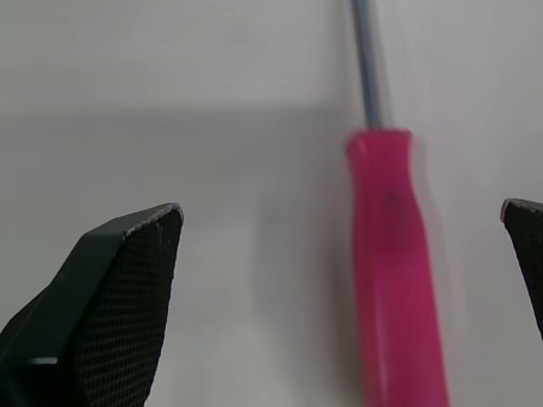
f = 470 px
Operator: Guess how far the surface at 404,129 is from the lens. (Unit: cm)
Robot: about 14 cm
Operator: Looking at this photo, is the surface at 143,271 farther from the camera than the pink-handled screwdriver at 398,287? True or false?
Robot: false
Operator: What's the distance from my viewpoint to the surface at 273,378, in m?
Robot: about 0.13 m
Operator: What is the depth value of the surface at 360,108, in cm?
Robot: about 14 cm
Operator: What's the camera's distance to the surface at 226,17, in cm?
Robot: about 15 cm
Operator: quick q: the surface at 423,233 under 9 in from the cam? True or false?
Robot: true
